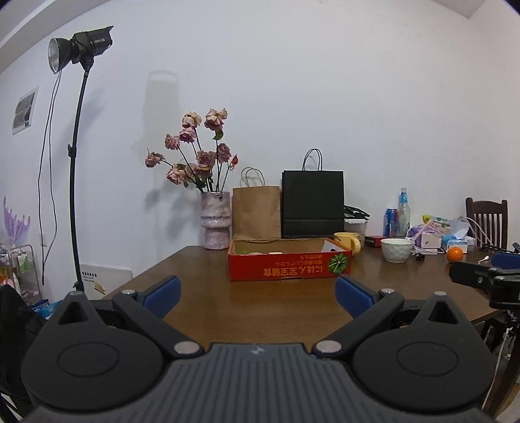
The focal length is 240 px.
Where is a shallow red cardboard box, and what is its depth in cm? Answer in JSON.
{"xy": [313, 257], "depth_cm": 61.1}
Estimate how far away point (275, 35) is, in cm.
102.2
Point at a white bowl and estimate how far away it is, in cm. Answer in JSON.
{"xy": [396, 249], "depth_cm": 69.5}
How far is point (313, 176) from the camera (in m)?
0.968
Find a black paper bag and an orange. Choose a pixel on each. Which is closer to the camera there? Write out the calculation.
Black paper bag: at (313, 197), depth ≈ 97.1 cm
Orange: at (454, 254), depth ≈ 61.1 cm
Comparison: 61.1 < 97.1
Answer: orange
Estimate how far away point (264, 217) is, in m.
1.024
